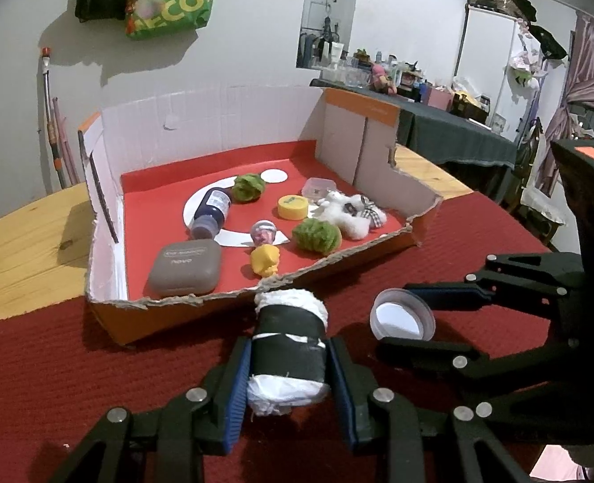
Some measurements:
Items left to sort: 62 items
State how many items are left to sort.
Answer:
There are 62 items left to sort.
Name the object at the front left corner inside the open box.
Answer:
It is a grey case with rounded corners.
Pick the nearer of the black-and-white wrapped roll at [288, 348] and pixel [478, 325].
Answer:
The black-and-white wrapped roll at [288, 348].
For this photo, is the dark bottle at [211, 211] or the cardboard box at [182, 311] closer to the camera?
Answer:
The cardboard box.
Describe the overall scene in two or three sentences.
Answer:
Black robotic grippers work over a wooden table partly covered by a dark red cloth. An open cardboard box with a red bottom sits on the table, holding an assortment of small objects. Behind it are pale walls and a cluttered counter draped in dark cloth.
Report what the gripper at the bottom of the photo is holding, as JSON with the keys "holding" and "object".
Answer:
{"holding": true, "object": "white bundle wrapped with black bands"}
